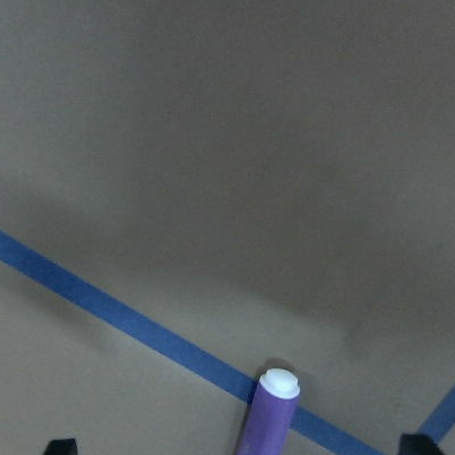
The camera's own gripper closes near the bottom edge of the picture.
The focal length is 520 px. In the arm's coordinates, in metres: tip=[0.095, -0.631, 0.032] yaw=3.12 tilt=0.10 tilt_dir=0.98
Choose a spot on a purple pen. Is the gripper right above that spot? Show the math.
Purple pen: at (275, 400)
Where the gripper would land: (233, 386)
Gap right in the picture ≈ 0.015 m
Gap up in the picture ≈ 0.000 m
Picture right, in the arm's axes = (cos(yaw), sin(yaw)) = (cos(3.12), sin(3.12)) = (-1.000, 0.022)
Picture up, in the arm's axes = (-sin(yaw), cos(yaw)) = (-0.022, -1.000)
Move = gap right × picture right + gap up × picture up = 0.015 × (-1.000, 0.022) + 0.000 × (-0.022, -1.000) = (-0.015, 0.000) m
Target = tip + move = (0.095, -0.631) + (-0.015, 0.000) = (0.080, -0.631) m
Length of the move = √((-0.015)² + 0.000²) = 0.015 m
Lined up (within 0.02 m)? 0.015 < 0.02, so yes
